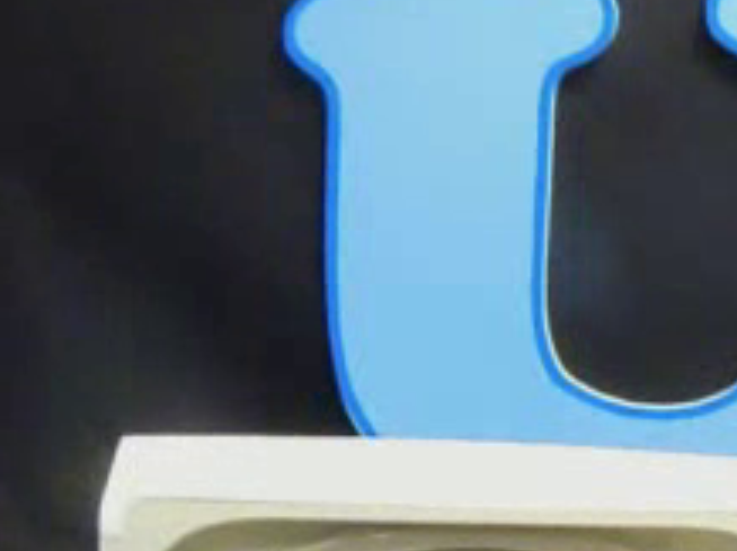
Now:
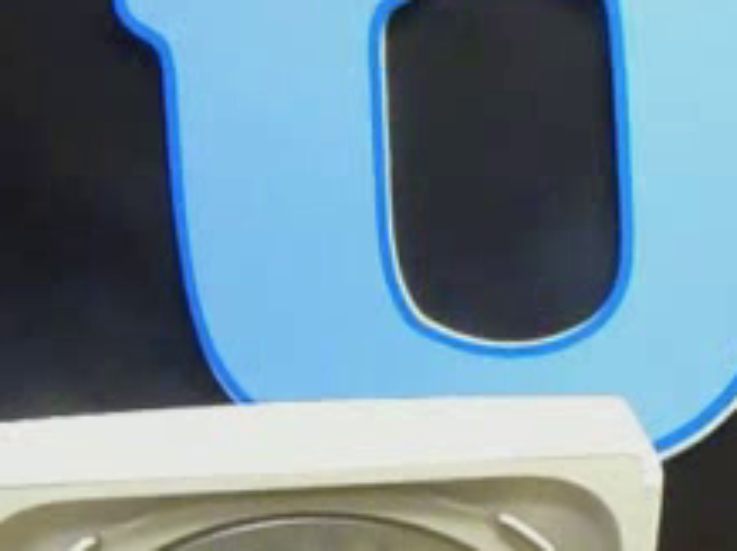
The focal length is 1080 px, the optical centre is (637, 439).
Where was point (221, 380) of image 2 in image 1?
[354, 418]
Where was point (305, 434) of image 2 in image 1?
[489, 471]
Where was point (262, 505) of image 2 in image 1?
[445, 538]
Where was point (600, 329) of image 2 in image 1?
out of view
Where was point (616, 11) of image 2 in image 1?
out of view
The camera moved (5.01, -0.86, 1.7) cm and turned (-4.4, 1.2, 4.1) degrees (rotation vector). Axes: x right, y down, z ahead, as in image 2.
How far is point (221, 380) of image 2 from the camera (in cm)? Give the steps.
Same point in image 1: (354, 418)
Lens distortion: too large to triangulate
Estimated depth: about 50.6 cm
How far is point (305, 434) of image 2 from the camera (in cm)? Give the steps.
Same point in image 1: (489, 471)
Lens distortion: too large to triangulate
Estimated depth: about 31.9 cm
